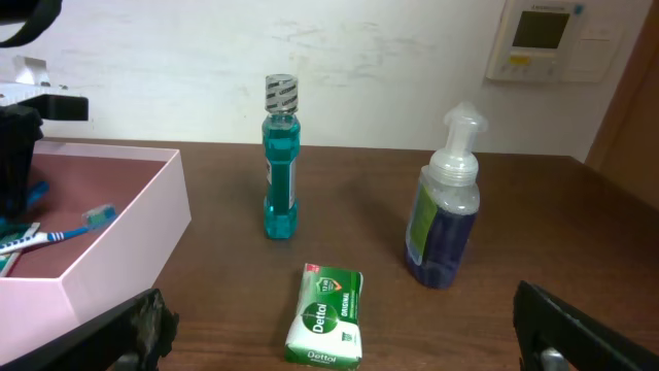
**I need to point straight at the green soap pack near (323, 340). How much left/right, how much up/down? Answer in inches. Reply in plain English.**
Shift 0.1 in left and 5.2 in down.

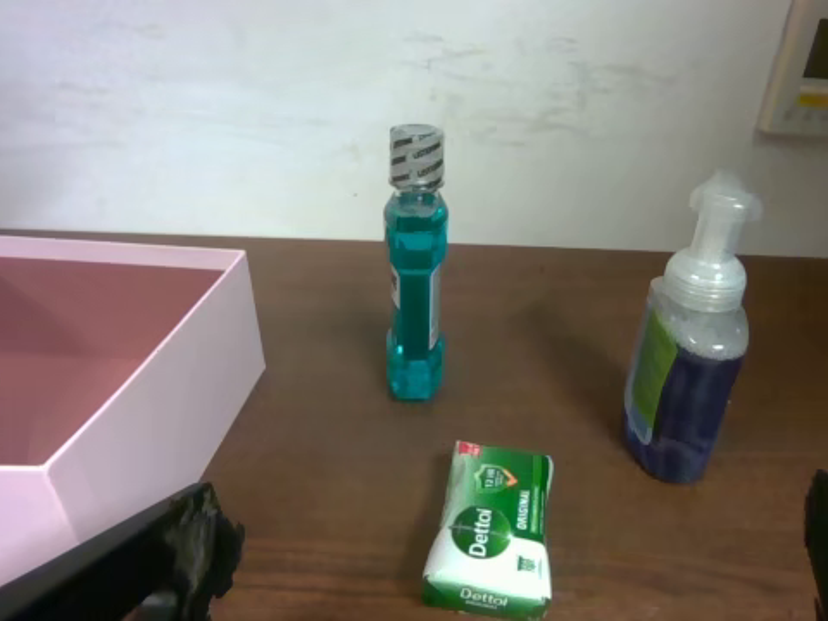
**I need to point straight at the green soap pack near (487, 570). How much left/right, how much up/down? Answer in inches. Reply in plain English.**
Shift 0.1 in left and 5.2 in down.

